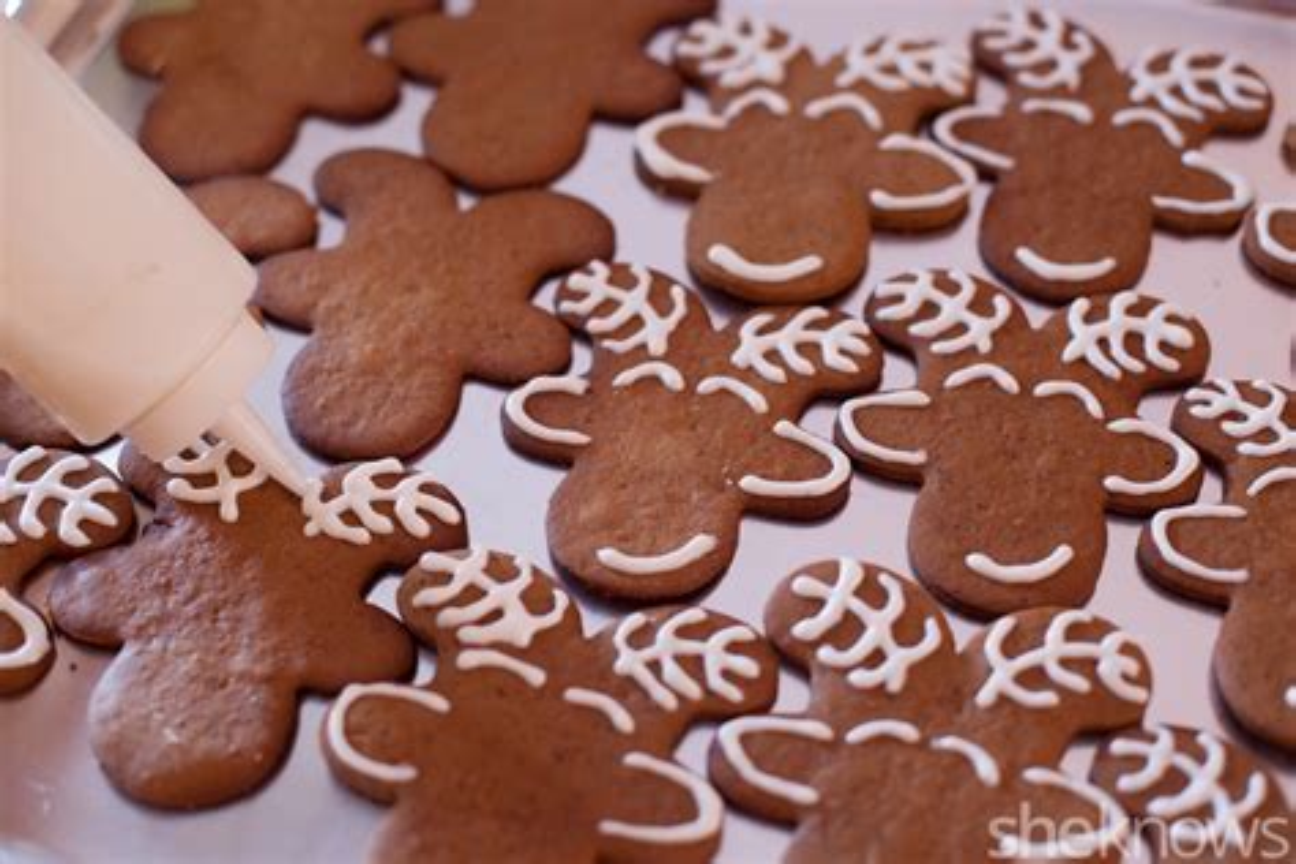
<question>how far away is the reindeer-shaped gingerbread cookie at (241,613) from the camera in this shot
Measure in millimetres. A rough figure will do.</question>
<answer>580</answer>
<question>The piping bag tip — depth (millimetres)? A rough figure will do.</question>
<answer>594</answer>
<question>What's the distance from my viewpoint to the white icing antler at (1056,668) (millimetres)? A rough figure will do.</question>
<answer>565</answer>
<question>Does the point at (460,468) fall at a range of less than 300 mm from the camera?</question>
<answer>no</answer>
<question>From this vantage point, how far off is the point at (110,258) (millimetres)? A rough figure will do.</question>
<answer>539</answer>
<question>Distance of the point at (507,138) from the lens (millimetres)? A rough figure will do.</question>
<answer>683</answer>
